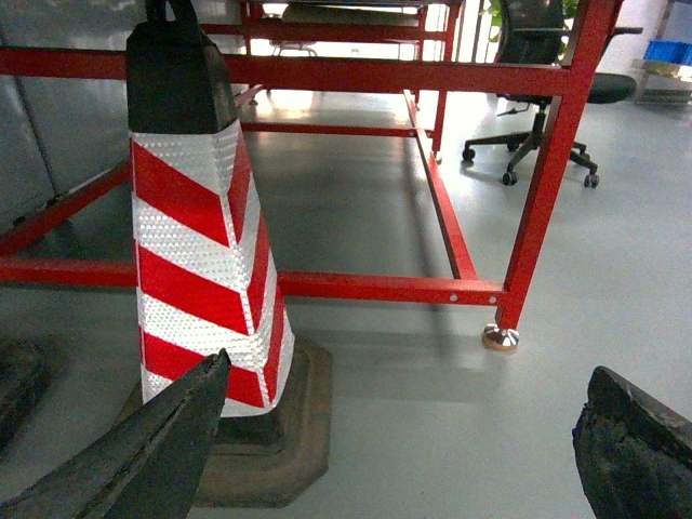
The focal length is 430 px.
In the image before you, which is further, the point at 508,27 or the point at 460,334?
the point at 508,27

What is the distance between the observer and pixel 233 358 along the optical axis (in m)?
0.594

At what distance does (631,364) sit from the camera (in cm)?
90.2

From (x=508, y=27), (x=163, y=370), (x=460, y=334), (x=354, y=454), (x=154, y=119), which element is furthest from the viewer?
(x=508, y=27)

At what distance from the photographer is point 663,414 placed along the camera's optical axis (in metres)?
0.078

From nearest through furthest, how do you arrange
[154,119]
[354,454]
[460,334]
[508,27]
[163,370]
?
[154,119], [163,370], [354,454], [460,334], [508,27]

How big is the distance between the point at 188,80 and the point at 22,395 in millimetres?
626

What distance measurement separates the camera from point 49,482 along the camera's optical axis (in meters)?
0.063

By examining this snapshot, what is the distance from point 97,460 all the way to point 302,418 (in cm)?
69.9

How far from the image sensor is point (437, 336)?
963 millimetres

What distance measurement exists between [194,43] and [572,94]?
54.8cm

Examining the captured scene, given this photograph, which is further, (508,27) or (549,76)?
(508,27)

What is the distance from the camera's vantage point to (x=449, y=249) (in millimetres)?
1051

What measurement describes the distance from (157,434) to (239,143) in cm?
53.2

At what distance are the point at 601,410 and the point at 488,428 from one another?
745mm

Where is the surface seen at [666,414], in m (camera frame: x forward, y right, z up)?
(0.078, 0.057, -0.027)

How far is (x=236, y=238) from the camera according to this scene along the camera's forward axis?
532 millimetres

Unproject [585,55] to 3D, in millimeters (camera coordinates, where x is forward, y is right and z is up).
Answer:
(636, 343, 315)

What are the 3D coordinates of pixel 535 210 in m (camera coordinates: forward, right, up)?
(0.773, 0.325, 0.104)

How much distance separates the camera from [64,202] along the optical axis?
3.837ft

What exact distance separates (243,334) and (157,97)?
1.002 feet

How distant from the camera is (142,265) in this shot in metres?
0.539

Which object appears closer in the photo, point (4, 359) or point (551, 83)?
point (551, 83)
